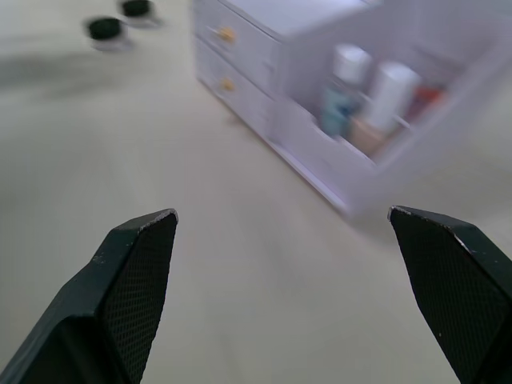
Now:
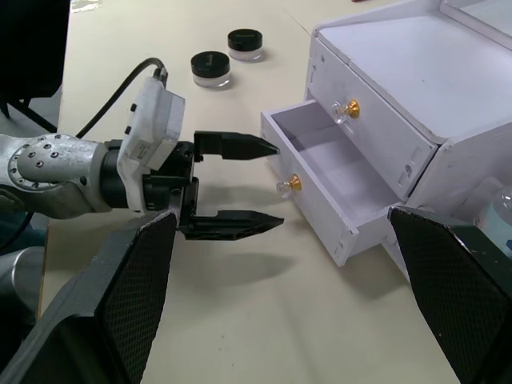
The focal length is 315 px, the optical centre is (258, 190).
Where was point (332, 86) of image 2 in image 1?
[210, 23]
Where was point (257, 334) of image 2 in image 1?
hidden
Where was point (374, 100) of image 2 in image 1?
[240, 22]
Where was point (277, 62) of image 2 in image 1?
[171, 27]
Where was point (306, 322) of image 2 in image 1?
[213, 205]
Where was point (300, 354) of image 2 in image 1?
[211, 227]
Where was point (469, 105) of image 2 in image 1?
[303, 17]
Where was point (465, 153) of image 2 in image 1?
[302, 47]
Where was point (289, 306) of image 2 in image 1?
[198, 198]
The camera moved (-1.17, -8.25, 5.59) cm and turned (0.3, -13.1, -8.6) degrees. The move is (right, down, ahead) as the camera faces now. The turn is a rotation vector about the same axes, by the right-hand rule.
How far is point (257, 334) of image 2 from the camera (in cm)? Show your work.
In image 1: hidden, so can't triangulate
Estimated depth ~ 22.4 cm
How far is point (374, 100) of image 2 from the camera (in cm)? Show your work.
In image 1: (240, 22)
Lens distortion: small
Corrected for the turn = (240, 22) rotated by (-0.3, 13.1, 8.6) degrees = (338, 25)
Disparity in y = 25 - 100 = -75 px
Pixels from centre = 25 - 190 = -165 px
Depth = (focal length * move down - pixels from centre * move ahead) / disparity = (315 * (-8.25) - (-165) * 5.59) / (-75) = (-2598.75 - (-922.35)) / (-75) = -1676.4 / (-75) = 22.4 cm
